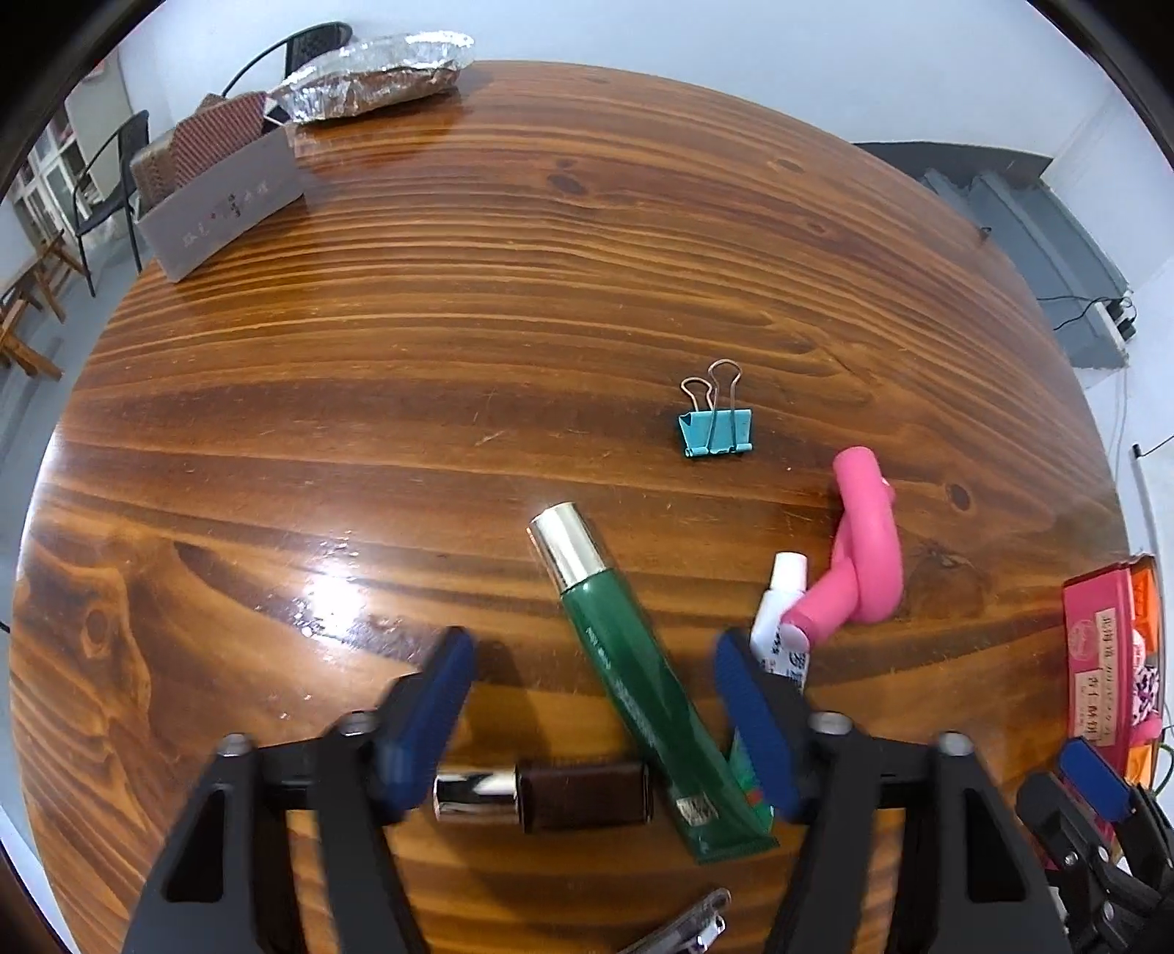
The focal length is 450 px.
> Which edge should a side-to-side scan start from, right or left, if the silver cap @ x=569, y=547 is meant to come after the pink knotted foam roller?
right
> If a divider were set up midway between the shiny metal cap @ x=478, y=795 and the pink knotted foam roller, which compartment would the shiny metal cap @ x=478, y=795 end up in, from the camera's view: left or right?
left
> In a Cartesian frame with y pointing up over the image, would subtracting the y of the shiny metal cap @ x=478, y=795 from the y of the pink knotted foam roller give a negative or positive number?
positive
